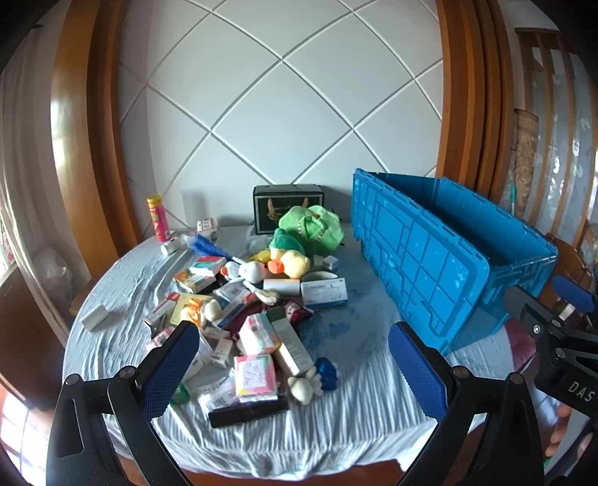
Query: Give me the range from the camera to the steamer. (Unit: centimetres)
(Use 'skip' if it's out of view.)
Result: skip
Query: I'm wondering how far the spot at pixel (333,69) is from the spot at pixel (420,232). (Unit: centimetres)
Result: 76.8 centimeters.
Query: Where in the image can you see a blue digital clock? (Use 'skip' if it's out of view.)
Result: skip
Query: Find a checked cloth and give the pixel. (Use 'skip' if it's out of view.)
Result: skip
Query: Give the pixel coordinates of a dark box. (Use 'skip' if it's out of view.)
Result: (286,205)
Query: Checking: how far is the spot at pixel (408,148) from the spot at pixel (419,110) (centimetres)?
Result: 20.3 centimeters.
